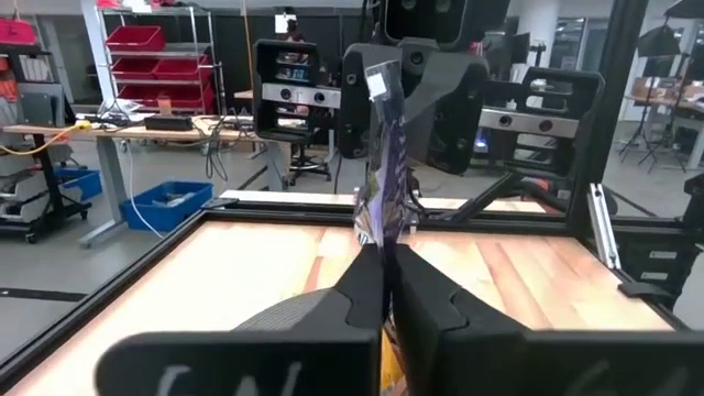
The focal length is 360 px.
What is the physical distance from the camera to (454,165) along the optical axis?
0.610ft

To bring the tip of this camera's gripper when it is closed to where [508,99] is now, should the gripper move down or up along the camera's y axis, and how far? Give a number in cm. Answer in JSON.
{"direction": "up", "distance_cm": 7.3}

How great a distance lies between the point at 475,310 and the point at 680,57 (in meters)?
5.701

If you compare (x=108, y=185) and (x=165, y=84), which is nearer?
(x=108, y=185)

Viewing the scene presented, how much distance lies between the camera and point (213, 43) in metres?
4.544

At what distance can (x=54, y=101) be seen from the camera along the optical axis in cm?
207.7

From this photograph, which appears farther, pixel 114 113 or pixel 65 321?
pixel 114 113

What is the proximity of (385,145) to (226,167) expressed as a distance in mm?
3764

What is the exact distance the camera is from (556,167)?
0.197 meters

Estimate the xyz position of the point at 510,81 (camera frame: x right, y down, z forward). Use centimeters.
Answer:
(8.4, -6.4, 19.1)

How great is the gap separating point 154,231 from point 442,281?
283.7 centimetres

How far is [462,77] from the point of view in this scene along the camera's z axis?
16.5cm

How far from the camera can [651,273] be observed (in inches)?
25.99

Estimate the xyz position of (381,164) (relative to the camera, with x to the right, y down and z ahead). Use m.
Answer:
(0.009, -0.012, 0.116)

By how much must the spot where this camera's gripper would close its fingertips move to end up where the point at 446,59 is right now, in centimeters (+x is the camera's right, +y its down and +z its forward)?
(3.4, -8.7, 6.1)

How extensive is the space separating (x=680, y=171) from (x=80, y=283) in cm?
550.5

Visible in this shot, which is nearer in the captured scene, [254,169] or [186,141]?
[186,141]

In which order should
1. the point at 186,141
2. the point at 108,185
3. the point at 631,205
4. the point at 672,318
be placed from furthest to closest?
the point at 631,205 → the point at 108,185 → the point at 186,141 → the point at 672,318

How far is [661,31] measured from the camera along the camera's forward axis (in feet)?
13.414

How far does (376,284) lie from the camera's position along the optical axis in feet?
0.255

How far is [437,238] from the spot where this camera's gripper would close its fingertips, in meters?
0.575

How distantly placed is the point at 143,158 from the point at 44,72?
1.522 meters

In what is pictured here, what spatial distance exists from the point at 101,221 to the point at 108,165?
48.3 centimetres

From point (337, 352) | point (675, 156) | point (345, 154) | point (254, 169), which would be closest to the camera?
point (337, 352)

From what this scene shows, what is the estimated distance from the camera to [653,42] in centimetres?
413.6

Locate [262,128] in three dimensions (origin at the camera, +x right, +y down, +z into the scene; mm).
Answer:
(-56, -44, 216)

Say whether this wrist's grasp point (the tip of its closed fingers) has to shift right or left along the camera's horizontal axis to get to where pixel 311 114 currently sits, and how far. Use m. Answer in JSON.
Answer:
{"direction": "left", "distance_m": 0.035}
